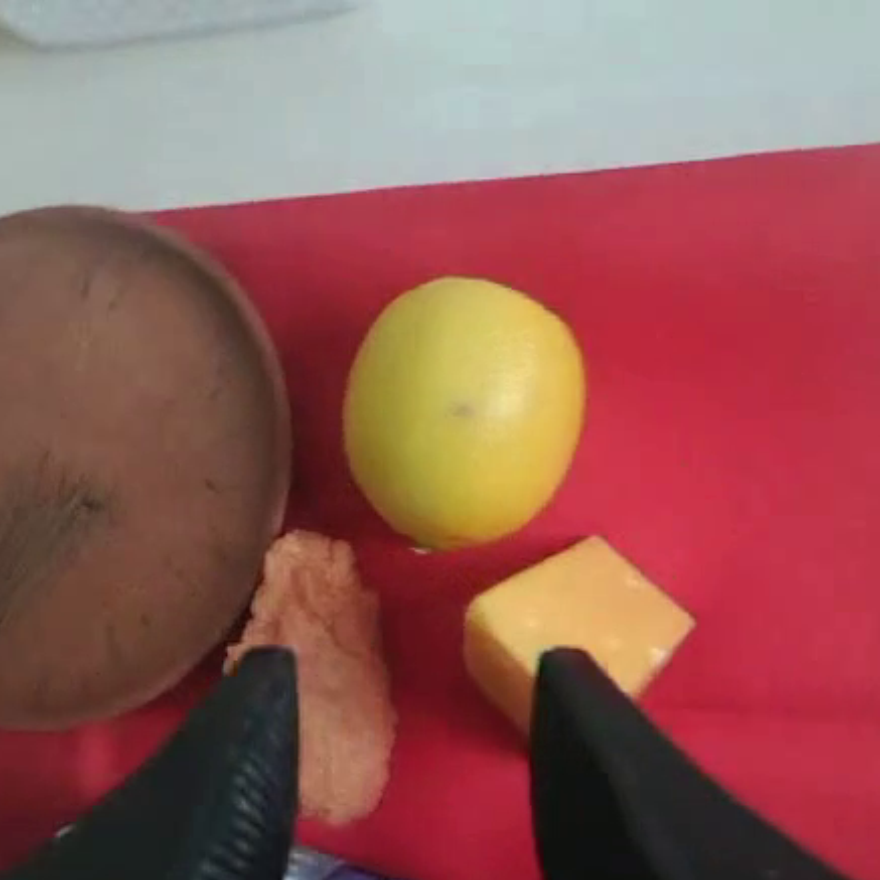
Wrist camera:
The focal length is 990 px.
The straight-line distance between the gripper tips and the yellow fruit is 10 cm.
The range from the camera to the plate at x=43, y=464 is 29 cm.
The left/right displacement of the plate relative to the tool tip is 11 cm left.
